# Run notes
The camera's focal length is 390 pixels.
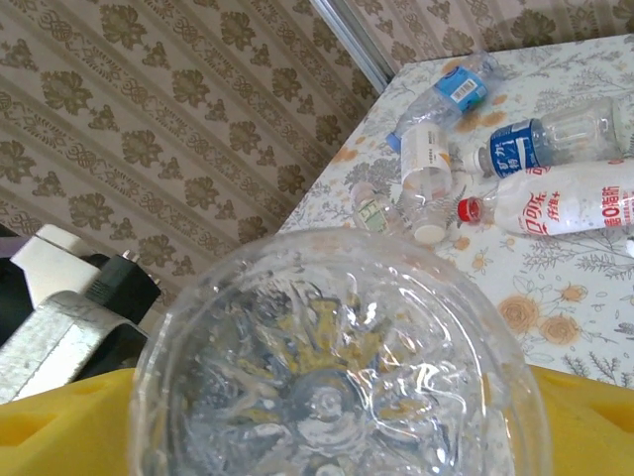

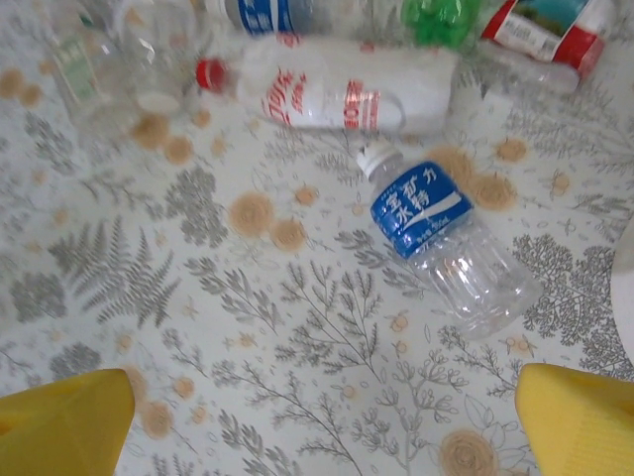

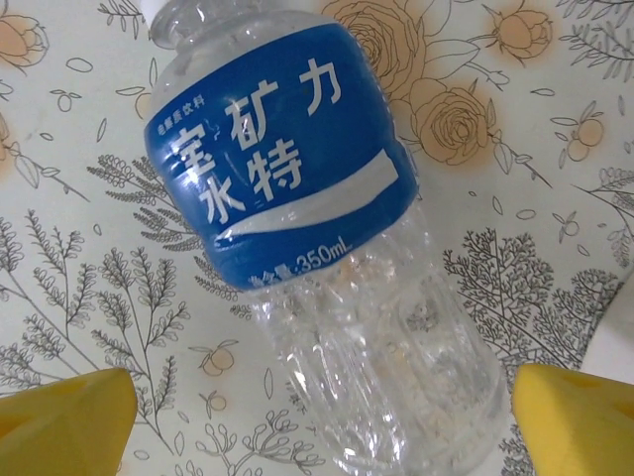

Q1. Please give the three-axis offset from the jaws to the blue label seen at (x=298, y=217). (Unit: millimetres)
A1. left by 6 millimetres, up by 41 millimetres, forward by 6 millimetres

